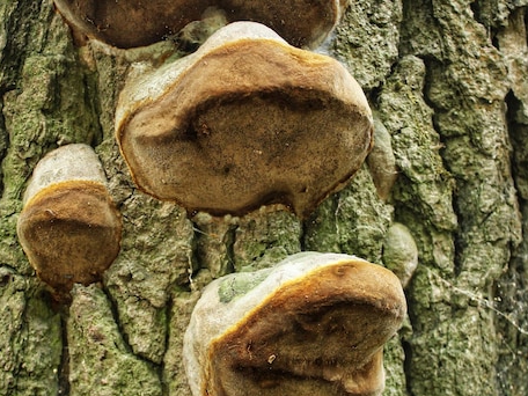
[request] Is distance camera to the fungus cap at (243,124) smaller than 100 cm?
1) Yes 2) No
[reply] 1
